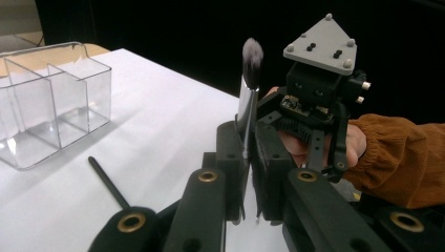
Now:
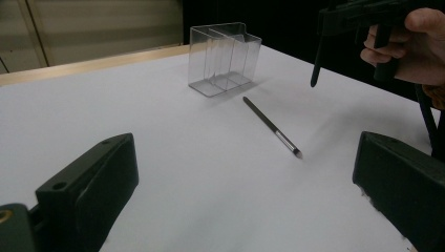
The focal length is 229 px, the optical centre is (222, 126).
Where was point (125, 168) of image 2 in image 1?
on the gripper
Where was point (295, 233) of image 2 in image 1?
out of view
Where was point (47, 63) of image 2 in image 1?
out of view
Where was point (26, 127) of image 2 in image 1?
out of view
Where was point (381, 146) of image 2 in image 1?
on the gripper
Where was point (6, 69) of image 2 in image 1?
out of view
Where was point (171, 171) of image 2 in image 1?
out of view
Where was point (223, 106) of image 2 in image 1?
[49, 184]
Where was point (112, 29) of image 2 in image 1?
out of view
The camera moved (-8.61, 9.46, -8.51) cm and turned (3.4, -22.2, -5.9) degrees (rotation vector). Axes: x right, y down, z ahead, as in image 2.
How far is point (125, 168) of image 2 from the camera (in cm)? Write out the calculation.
Match in image 1: it moves with the camera, so can't triangulate
Estimated depth ≈ 7.7 cm
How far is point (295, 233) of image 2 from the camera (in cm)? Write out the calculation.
Match in image 1: out of view, so can't triangulate
Estimated depth ≈ 20.9 cm
